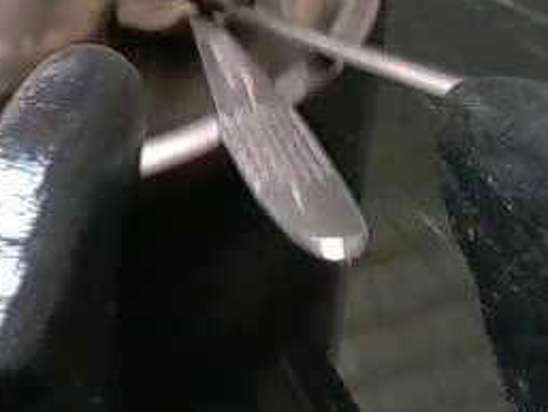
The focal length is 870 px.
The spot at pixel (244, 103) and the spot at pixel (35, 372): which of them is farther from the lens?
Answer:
The more distant is the spot at pixel (244, 103).
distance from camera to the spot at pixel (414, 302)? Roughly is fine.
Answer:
That's 16cm.
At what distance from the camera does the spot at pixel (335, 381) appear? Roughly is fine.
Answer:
Somewhere near 15cm.
